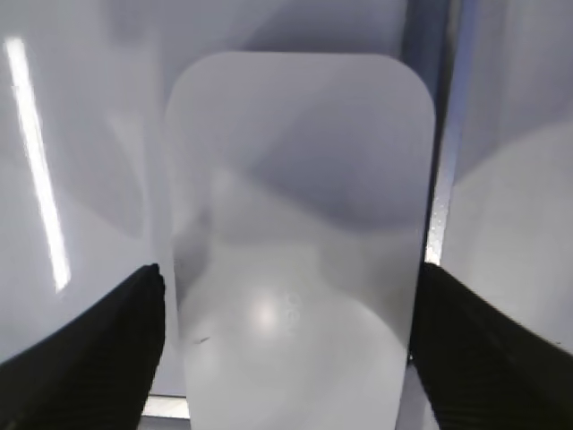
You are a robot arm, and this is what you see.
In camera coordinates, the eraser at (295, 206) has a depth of 0.104 m.
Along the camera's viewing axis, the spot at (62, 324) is 0.169 m out.
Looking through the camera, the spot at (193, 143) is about 0.102 m away.
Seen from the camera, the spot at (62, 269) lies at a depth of 0.160 m.
